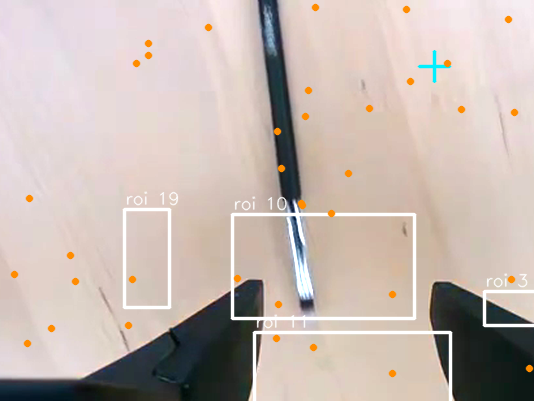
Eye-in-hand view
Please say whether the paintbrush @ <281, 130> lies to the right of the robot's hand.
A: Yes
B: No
B: No
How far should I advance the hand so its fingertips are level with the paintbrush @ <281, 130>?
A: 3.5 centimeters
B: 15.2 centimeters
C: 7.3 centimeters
A: 3.5 centimeters
